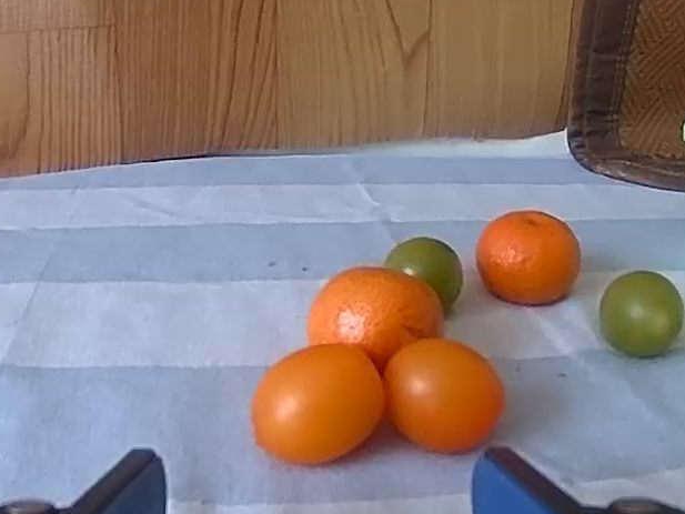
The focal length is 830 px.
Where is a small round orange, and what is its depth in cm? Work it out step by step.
Location: (530, 254)
Opposite edges: (475, 257), (581, 257)
Span in the image = 581 − 475 = 106 px
True span ≈ 3.9 cm
Distance = focal length × true span ÷ span in the image = 830 × 3.9 ÷ 106 = 30.5 cm
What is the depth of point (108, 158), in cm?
45.9
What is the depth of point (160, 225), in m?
0.357
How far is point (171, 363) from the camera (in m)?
0.253
